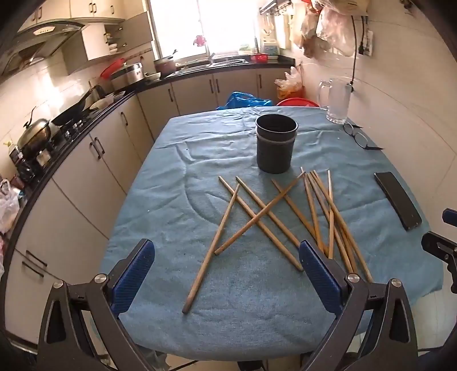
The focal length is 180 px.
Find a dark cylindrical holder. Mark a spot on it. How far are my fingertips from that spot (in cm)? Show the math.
Where the fingertips would meet: pixel (226, 236), depth: about 13.1 cm
Dark cylindrical holder: pixel (276, 147), depth: about 30.2 cm
Forward = object depth - fingertip depth = 30.2 - 13.1 = 17.1 cm
Right of the fingertips: about 8.8 cm
Down from the fingertips: about -11.2 cm
Straight-line distance = sqrt(forward^2 + right^2 + down^2) = sqrt(17.1^2 + 8.8^2 + (-11.2)^2) = 22.3 cm
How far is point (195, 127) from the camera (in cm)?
54.5
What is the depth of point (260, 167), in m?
0.36
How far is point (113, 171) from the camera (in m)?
1.03
